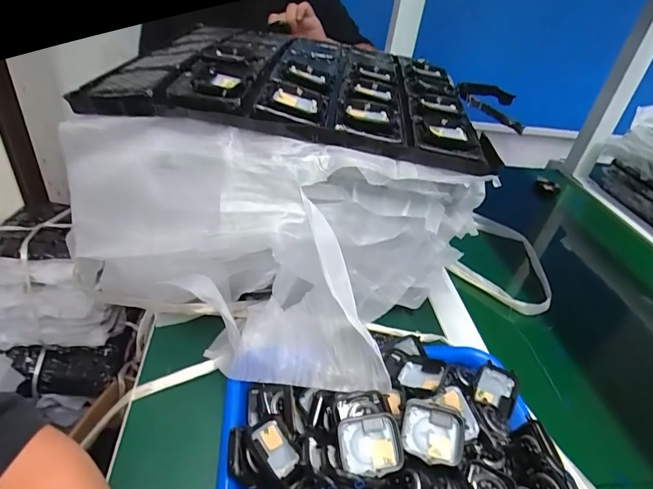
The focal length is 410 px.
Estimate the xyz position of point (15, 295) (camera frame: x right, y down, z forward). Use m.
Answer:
(-0.647, 0.105, 0.856)

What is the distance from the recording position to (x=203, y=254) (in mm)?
336

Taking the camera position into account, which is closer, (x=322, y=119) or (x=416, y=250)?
(x=322, y=119)

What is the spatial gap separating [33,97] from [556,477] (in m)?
1.367

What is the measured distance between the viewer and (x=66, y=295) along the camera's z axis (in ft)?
2.860

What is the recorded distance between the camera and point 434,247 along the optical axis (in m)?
0.383

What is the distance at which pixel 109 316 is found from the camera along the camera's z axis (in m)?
0.975

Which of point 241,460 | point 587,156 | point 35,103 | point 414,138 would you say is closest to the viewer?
point 241,460

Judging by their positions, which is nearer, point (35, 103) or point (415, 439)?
point (415, 439)

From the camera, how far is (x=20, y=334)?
87.8 cm

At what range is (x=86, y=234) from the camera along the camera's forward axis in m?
0.349

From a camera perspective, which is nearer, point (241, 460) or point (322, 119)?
point (241, 460)

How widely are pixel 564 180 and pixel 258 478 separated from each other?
82.6 cm

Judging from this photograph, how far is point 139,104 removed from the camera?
32.7cm

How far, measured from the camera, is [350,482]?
0.867 feet

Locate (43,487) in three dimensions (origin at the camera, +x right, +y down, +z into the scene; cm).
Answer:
(-15.8, 13.6, 23.0)

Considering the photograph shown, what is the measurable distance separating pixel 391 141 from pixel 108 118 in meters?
0.227

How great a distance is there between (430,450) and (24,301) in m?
0.910

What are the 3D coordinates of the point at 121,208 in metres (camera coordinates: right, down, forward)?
(-0.170, -0.030, 0.341)

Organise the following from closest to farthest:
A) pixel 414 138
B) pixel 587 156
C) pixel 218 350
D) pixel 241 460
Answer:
1. pixel 241 460
2. pixel 414 138
3. pixel 218 350
4. pixel 587 156

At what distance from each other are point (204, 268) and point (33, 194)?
3.493 feet

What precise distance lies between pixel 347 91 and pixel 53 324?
33.65 inches

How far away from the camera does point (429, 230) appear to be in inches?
13.77
